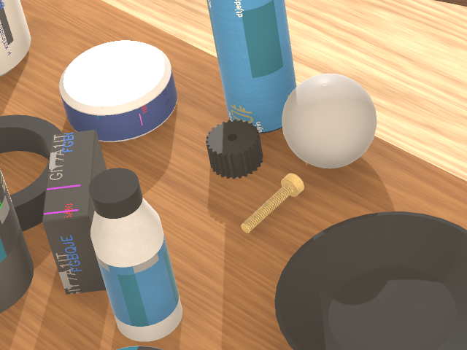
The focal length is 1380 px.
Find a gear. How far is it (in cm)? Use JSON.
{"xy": [234, 149], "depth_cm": 96.6}
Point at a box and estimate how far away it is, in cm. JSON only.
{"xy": [73, 208], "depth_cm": 87.4}
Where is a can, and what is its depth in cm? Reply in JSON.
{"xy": [119, 90], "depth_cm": 101.1}
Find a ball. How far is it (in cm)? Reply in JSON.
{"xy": [329, 120], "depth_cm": 92.5}
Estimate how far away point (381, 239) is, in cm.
89.6
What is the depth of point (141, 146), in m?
1.02
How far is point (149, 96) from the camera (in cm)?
100.5
